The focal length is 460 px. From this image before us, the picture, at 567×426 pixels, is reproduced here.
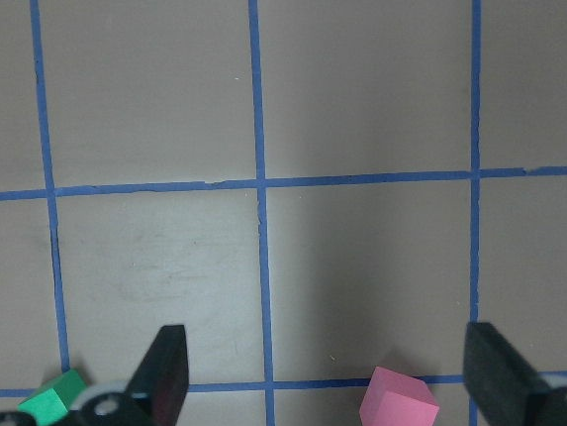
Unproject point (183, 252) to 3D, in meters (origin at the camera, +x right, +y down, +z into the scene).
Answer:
(-0.113, 0.044, 0.518)

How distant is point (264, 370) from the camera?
51.9 cm

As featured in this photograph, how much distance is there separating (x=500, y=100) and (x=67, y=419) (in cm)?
53.0

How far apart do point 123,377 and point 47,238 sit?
0.181 meters

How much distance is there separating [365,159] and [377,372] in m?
0.237

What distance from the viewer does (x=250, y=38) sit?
504 mm

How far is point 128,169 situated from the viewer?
0.514 m

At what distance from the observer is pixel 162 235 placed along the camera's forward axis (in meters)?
0.517

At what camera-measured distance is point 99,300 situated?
0.521 metres

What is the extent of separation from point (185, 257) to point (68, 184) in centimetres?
15.4

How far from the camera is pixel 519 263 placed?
1.681ft

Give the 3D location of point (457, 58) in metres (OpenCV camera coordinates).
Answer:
(0.192, -0.170, 0.505)

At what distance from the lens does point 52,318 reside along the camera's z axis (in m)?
0.523

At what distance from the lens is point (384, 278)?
20.25 inches

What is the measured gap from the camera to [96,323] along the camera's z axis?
0.522m

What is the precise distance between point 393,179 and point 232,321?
0.242 meters

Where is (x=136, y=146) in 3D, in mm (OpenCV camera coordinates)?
(-164, -74, 513)

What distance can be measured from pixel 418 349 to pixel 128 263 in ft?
1.125
